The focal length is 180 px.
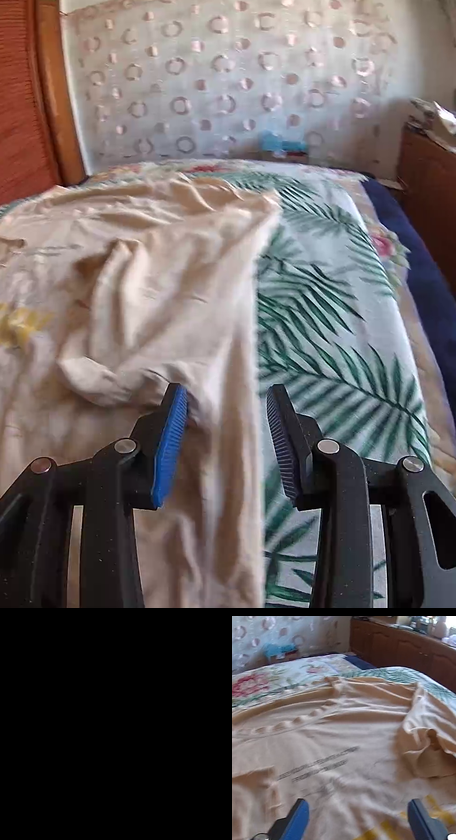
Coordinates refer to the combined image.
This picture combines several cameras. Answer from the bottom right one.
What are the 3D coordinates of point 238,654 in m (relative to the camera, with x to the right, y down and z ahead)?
(-1.044, -0.766, 1.518)

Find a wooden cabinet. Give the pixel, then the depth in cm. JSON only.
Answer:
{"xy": [422, 646], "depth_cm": 127.3}

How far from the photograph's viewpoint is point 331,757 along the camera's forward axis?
19.8cm

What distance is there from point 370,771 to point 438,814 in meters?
0.082

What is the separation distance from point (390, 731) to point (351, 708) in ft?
0.226

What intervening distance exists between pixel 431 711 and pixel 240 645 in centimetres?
186.1

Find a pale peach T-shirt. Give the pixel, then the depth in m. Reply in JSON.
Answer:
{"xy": [332, 741], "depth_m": 0.217}

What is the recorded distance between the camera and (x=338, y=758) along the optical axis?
0.196 metres

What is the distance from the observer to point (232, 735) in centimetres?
22.2

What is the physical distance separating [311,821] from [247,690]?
3.195 feet

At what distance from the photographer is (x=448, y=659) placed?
1.107 metres

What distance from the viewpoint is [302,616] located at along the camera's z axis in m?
1.636

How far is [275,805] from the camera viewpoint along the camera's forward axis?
14.8 cm

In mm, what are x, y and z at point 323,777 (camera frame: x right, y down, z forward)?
(-20, 48, 175)

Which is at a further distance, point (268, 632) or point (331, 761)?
point (268, 632)

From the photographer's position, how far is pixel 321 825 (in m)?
0.137

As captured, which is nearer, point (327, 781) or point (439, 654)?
point (327, 781)

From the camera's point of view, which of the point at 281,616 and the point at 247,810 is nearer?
the point at 247,810

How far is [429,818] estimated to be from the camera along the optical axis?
7.7cm
